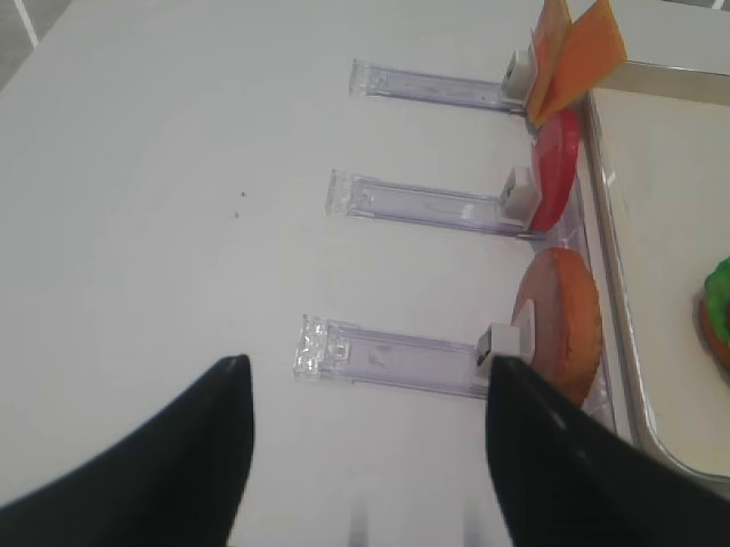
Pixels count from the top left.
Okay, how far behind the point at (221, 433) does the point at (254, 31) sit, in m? 0.434 metres
